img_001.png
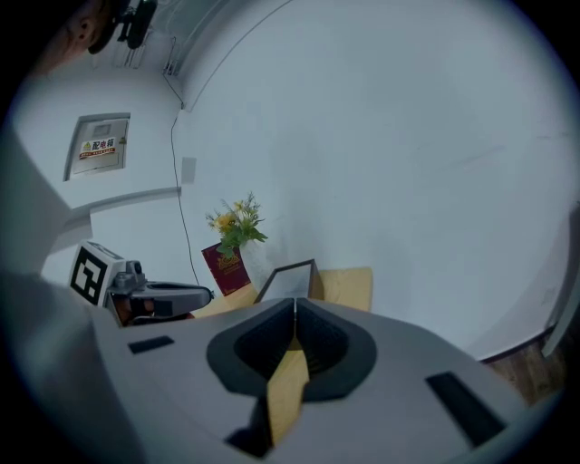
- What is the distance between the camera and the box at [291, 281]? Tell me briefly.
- Looks like 38.5 centimeters.
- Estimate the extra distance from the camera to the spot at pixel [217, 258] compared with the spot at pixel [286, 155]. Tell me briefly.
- Roughly 8.9 centimeters.
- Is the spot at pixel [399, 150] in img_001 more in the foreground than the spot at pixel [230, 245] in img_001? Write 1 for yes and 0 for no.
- 1
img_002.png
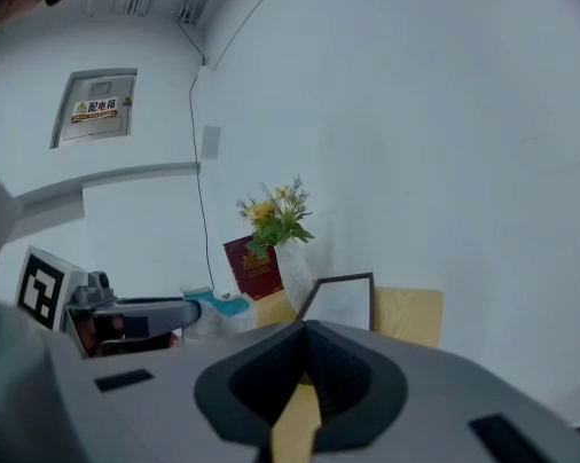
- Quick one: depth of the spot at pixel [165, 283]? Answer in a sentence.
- The spot at pixel [165, 283] sits about 82.4 centimeters away.
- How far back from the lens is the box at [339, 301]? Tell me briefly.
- About 29.6 centimeters from the camera.
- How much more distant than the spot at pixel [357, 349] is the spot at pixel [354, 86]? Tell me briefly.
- 29.2 centimeters.
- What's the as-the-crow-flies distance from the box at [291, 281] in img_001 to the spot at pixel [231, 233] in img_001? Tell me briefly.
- Roughly 21.7 centimeters.
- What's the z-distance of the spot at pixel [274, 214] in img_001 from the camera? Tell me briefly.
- Maybe 53.7 centimeters.
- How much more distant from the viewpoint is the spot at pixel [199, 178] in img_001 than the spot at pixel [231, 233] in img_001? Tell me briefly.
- About 47.2 centimeters.
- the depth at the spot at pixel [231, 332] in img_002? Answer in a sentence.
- I'd estimate 16.5 centimeters.
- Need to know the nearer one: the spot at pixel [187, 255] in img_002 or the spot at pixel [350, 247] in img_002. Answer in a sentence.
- That would be the spot at pixel [350, 247] in img_002.
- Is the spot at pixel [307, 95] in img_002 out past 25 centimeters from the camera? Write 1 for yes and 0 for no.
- 1
